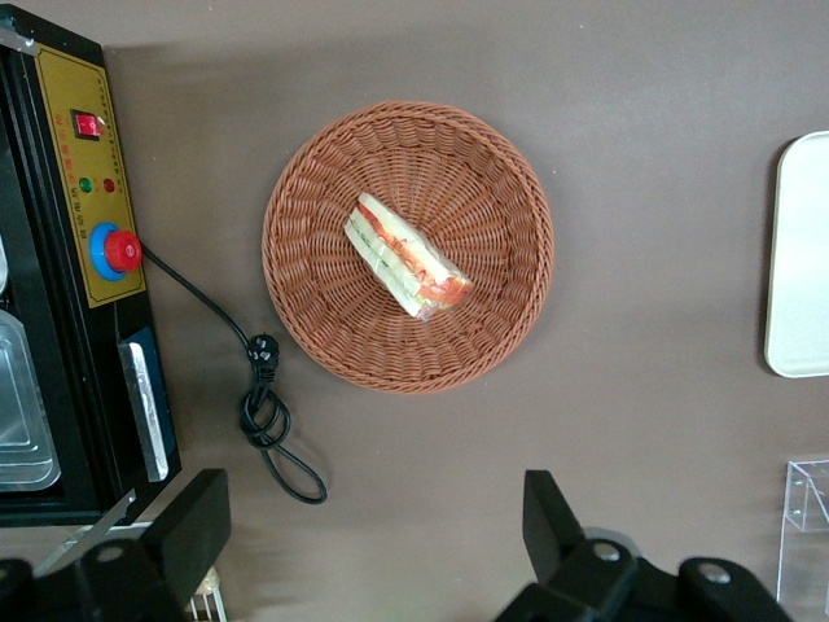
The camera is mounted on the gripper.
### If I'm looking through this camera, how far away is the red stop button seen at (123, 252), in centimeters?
Around 49.5cm.

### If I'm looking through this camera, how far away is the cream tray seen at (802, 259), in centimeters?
Around 53.9cm.

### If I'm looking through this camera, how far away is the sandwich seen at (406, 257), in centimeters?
Around 45.8cm.

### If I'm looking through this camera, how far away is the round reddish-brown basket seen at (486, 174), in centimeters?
Around 51.6cm.

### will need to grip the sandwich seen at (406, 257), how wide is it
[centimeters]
Around 5.5cm.

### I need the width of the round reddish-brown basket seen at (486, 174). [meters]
Around 0.292m.

